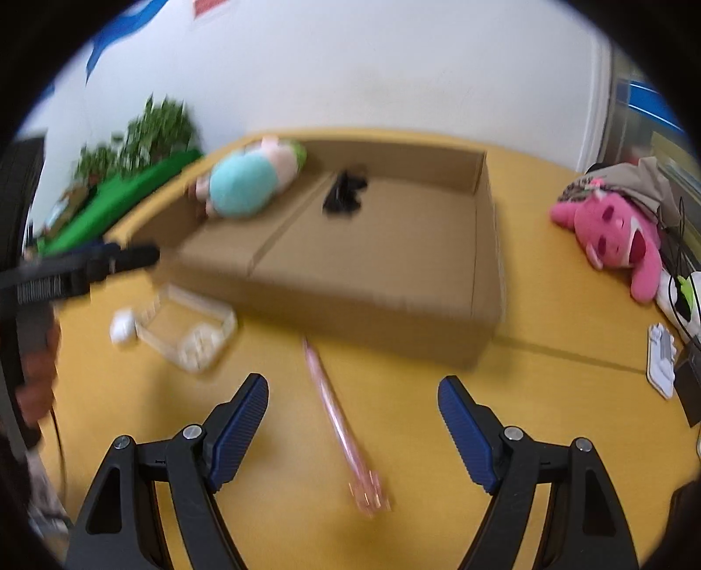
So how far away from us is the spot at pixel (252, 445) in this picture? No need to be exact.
about 0.18 m
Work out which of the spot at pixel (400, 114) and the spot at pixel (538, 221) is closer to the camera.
the spot at pixel (538, 221)
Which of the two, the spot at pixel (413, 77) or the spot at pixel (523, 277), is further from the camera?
the spot at pixel (413, 77)
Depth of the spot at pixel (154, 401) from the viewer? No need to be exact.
about 0.20 m
